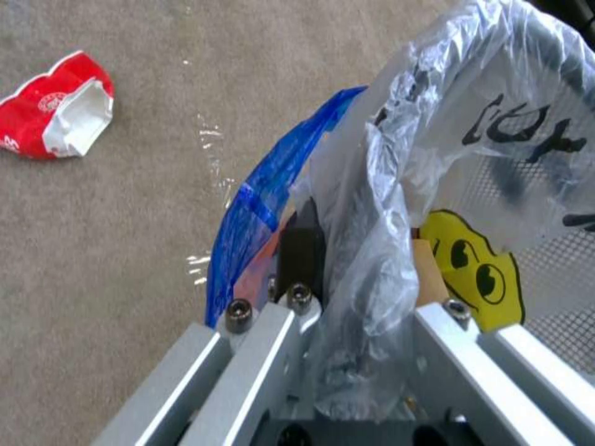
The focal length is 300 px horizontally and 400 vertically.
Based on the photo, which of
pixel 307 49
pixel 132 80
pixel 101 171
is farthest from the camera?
pixel 307 49

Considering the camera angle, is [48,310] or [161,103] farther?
[161,103]

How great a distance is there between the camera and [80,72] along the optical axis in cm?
43.5

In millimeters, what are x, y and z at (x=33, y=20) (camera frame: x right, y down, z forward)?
(-384, -220, 437)

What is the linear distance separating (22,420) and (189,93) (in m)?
0.399

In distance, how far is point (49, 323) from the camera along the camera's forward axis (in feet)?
1.116

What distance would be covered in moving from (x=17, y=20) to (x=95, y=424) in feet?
1.414

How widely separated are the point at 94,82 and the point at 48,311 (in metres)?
0.220

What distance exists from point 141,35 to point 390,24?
2.549ft

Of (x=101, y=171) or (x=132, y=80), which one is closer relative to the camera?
(x=101, y=171)

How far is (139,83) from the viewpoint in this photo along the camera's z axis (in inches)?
19.10

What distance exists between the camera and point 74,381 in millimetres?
335

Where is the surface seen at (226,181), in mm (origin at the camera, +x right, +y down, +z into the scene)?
(-117, -51, 504)

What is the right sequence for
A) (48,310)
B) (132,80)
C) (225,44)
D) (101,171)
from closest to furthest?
(48,310), (101,171), (132,80), (225,44)

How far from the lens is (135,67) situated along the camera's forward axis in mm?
491

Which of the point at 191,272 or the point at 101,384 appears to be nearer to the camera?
the point at 101,384

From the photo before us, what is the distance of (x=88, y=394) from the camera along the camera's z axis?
13.29 inches

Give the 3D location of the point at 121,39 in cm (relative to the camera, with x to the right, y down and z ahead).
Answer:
(-29.0, -22.7, 49.5)

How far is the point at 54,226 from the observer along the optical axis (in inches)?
14.60

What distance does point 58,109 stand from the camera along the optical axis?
373 millimetres

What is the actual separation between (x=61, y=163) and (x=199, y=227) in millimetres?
186

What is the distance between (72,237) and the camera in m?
0.376

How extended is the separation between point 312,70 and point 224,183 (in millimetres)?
339
